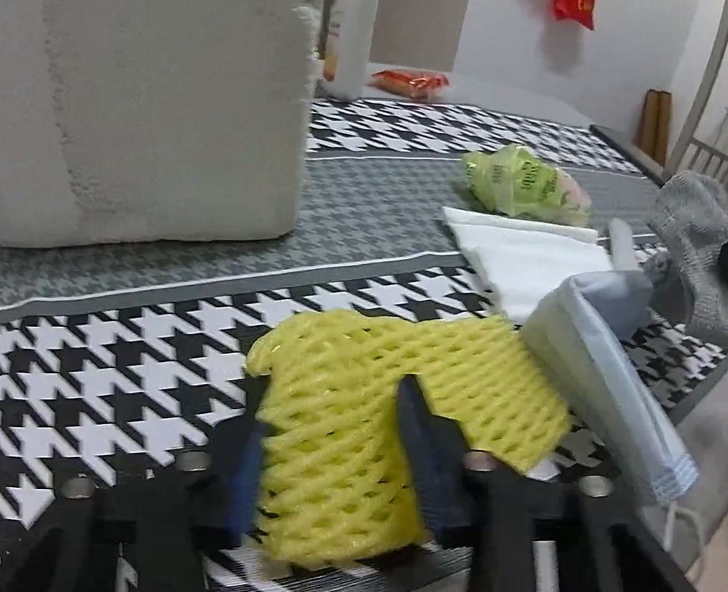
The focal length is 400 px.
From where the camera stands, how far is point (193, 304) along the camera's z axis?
0.152 metres

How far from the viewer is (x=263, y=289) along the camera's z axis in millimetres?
164

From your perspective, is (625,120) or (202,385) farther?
(625,120)

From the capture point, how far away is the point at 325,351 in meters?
0.115

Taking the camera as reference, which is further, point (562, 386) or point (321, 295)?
point (321, 295)

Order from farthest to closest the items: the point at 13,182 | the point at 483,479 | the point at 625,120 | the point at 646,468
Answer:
the point at 625,120 > the point at 13,182 > the point at 646,468 > the point at 483,479

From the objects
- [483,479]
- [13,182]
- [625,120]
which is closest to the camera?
[483,479]

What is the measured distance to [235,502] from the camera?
68mm

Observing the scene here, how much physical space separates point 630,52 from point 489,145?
195.0 cm

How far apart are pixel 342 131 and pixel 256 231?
157 millimetres

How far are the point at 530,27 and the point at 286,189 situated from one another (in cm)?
159.6

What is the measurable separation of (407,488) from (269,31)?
0.500 ft

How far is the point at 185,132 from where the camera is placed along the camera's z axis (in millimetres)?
133

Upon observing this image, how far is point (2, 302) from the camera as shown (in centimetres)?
12.7

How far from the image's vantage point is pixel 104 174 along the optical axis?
0.134 meters

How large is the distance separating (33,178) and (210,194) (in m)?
0.086

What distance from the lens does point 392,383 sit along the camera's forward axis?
0.119 metres

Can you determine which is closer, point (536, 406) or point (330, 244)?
point (536, 406)

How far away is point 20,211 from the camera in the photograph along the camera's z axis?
13.1 cm

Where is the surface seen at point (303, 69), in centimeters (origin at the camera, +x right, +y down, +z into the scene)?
(-2.1, -8.3, 12.7)

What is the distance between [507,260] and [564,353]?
8.1cm

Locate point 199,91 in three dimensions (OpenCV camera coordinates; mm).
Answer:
(-60, -76, 123)

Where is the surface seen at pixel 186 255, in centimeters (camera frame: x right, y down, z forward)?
(-8.2, -1.8, 16.9)
